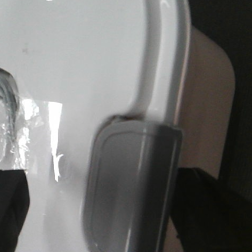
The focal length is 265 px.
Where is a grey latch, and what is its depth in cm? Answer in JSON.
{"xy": [135, 183], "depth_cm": 9.9}
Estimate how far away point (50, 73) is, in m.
0.144
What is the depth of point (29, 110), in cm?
16.1
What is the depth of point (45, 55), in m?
0.148
